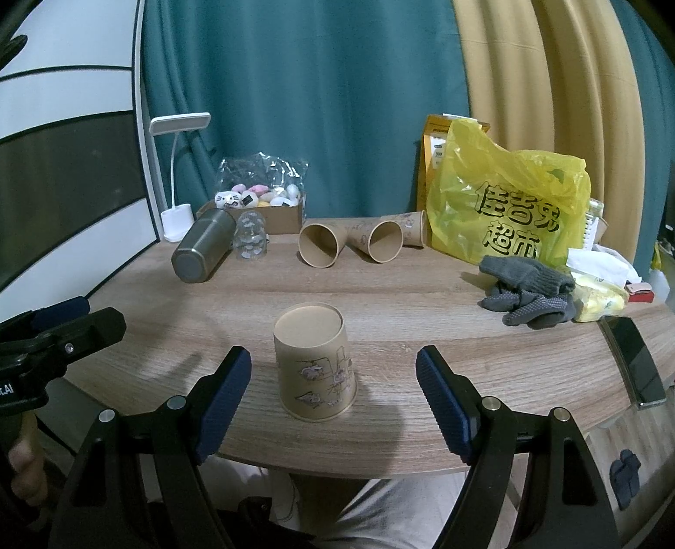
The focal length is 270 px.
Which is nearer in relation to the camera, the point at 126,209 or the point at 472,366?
the point at 472,366

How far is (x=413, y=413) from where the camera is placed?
0.20 metres

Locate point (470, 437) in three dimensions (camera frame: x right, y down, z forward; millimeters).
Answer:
(41, 49, 62)

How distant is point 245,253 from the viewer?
0.48 metres

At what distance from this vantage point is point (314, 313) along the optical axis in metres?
0.20

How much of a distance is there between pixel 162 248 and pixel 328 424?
59.0 cm

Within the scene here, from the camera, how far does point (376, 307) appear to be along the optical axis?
0.34 m

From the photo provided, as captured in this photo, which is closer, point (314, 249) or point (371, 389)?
point (371, 389)

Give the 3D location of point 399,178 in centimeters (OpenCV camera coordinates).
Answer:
(14.7, -22.8, 59.7)

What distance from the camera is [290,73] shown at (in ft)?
1.61

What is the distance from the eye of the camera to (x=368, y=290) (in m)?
0.37

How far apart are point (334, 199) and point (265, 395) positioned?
0.55 m

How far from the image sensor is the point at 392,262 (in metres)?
0.44

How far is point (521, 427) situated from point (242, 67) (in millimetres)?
742

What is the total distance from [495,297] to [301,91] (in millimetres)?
585

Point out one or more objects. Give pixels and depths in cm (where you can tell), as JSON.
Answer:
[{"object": "brown paper cup", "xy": [313, 362], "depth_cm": 17.3}, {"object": "lamp", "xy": [178, 223], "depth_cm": 59.8}, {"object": "steel flask", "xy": [202, 250], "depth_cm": 38.7}, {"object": "yellow bag", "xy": [506, 205], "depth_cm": 38.1}, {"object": "wooden table", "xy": [402, 296], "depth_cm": 35.1}, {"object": "phone", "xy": [637, 357]}]

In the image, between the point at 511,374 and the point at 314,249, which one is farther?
the point at 314,249

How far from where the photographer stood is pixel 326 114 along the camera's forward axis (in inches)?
21.87
